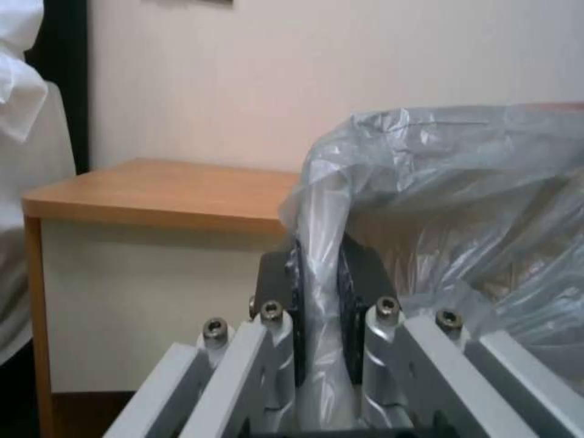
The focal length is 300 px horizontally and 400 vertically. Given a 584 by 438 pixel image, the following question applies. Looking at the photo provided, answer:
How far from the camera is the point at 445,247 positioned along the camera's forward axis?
0.169m

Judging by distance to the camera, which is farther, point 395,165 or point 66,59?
point 66,59

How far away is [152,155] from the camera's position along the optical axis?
1.909 feet

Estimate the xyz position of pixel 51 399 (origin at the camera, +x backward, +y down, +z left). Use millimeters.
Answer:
(-315, 144, 259)

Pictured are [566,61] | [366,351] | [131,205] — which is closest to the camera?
[366,351]

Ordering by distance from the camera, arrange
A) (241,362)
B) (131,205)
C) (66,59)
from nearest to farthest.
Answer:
(241,362) < (131,205) < (66,59)

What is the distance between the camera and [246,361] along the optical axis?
3.08 inches

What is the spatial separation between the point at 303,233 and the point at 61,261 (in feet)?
0.933

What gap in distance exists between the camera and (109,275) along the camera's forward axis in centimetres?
30.0

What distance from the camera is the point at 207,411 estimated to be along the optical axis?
0.216 feet

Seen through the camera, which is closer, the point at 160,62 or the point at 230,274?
the point at 230,274

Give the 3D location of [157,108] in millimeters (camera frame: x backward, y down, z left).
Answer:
(-567, -165, 257)

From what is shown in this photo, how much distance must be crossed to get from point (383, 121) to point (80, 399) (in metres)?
0.407

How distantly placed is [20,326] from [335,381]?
1.389 ft

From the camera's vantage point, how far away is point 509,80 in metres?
0.659

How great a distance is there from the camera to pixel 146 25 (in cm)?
53.4

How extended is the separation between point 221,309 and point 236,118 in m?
0.357

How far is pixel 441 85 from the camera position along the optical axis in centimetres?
65.2

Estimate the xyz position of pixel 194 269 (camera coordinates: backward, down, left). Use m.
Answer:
(-0.313, 0.037, 0.103)

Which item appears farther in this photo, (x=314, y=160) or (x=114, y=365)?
(x=114, y=365)

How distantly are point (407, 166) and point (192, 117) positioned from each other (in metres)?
0.525

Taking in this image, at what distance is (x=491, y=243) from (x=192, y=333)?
286 millimetres

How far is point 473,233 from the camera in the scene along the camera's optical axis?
164 millimetres
